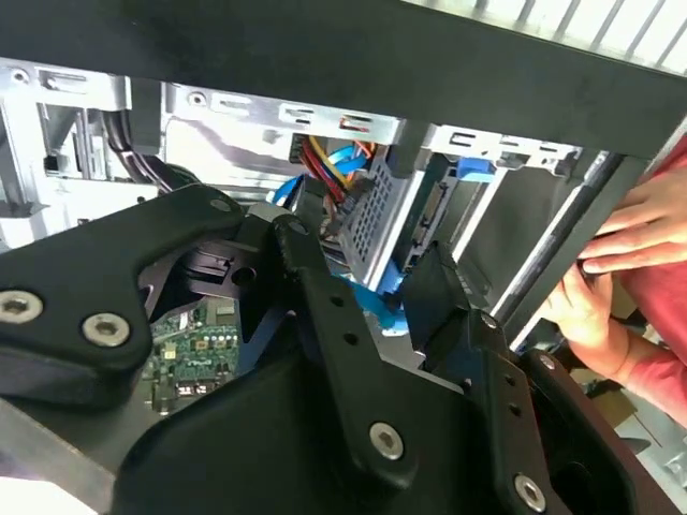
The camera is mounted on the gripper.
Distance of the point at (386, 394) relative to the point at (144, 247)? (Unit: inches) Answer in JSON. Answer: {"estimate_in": 2.1}
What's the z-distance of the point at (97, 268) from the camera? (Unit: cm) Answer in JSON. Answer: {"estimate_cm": 7.1}
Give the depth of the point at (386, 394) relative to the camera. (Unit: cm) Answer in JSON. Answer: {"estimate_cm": 7.1}
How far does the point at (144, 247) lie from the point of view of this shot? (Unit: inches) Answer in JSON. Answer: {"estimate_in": 3.2}
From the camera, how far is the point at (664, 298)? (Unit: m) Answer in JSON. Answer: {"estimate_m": 0.682}
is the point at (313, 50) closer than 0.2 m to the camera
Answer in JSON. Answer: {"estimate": true}
